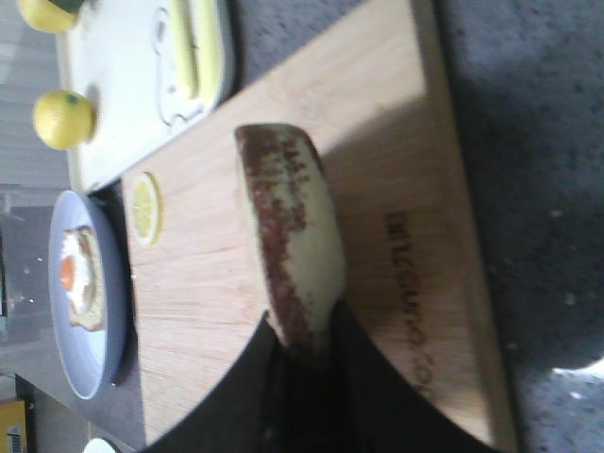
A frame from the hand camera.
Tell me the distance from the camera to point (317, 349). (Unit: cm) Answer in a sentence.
It's about 9.2 cm away.
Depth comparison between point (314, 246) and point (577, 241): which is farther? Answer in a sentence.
My answer is point (577, 241).
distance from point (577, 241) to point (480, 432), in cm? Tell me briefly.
Estimated: 7.1 cm.
